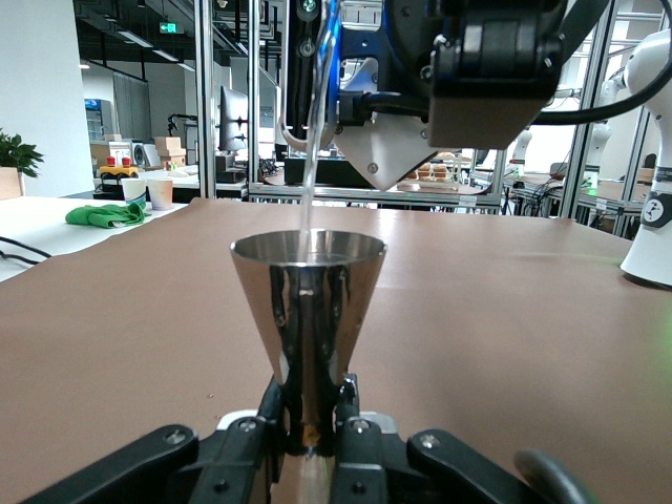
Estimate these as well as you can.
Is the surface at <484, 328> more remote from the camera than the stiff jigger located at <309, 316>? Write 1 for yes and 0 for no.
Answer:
1
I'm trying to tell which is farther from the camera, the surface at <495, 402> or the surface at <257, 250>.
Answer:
The surface at <495, 402>.
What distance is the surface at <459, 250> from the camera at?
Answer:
84 centimeters.
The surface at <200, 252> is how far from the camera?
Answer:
73 centimeters.
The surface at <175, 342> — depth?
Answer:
41 centimeters.
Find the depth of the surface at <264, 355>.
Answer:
39 centimeters.
